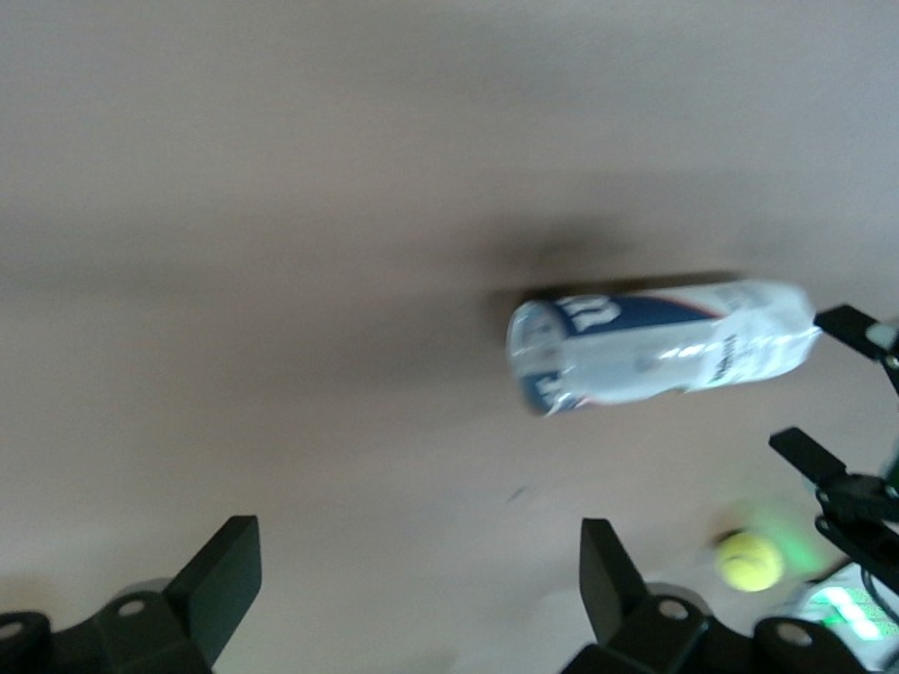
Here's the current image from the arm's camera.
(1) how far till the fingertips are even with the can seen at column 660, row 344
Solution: 18.4 centimeters
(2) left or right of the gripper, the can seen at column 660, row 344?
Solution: Right
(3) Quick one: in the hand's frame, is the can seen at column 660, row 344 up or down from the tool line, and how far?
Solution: Up 4.5 centimeters
